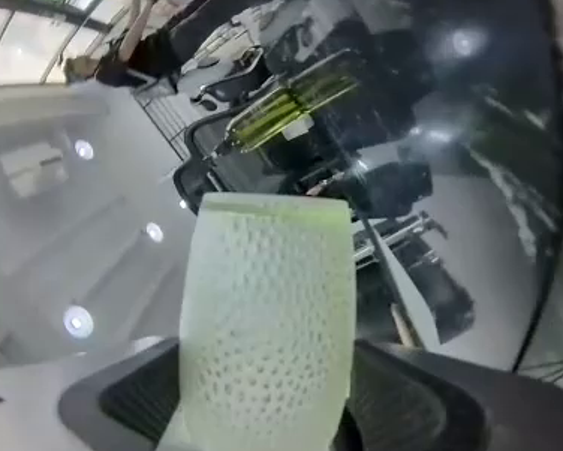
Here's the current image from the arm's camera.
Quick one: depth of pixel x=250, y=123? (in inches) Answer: 13.1 inches
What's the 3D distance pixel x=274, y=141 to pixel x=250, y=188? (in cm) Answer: 23.1 centimetres
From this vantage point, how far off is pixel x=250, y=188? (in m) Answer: 0.969 metres
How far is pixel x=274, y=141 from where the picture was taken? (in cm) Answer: 95.8 centimetres
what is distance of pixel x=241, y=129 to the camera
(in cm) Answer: 33.9 centimetres
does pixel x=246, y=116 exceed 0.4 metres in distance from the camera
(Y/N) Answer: N
